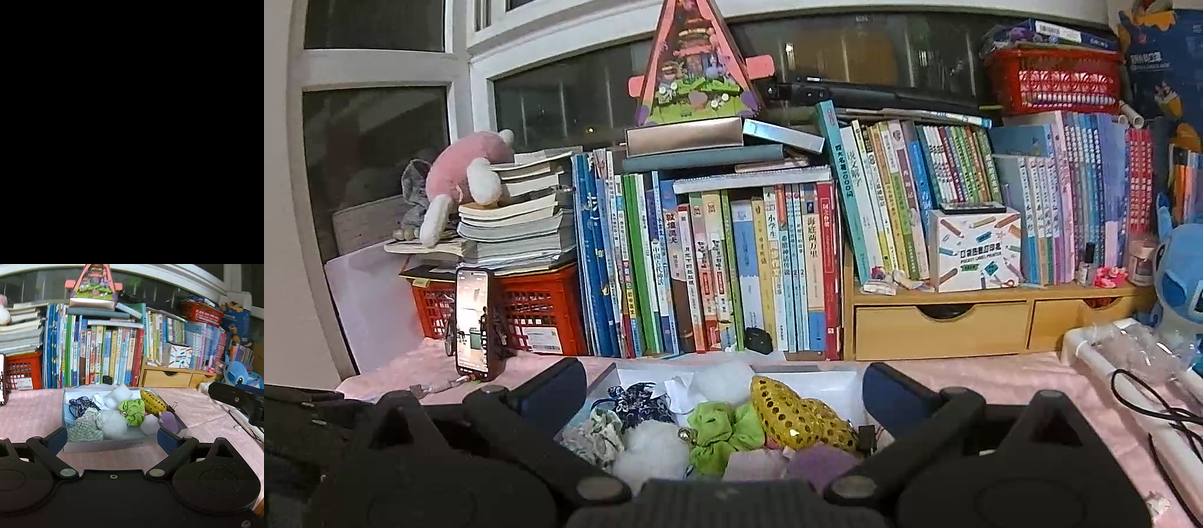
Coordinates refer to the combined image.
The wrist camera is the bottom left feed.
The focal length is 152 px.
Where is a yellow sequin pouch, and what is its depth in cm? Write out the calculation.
Location: (153, 402)
Endpoints: (140, 396), (164, 412)
Size in pixels = sqrt((164 - 140)^2 + (412 - 396)^2) = 29 px
Actual size ≈ 6.9 cm
Distance from the camera = focal length * actual size / size in pixels = 152 * 6.9 / 29 = 36.2 cm
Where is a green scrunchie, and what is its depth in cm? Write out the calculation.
Location: (132, 411)
Endpoints: (131, 399), (131, 426)
Size in pixels = 426 - 399 = 27 px
Actual size ≈ 6.2 cm
Distance from the camera = focal length * actual size / size in pixels = 152 * 6.2 / 27 = 34.9 cm
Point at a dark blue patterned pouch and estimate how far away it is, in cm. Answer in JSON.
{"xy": [83, 404], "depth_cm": 38.7}
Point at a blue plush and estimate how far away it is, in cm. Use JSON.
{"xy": [240, 373], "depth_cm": 49.8}
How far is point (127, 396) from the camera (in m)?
0.402
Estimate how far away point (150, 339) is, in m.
0.576
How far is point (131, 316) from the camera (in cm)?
49.1
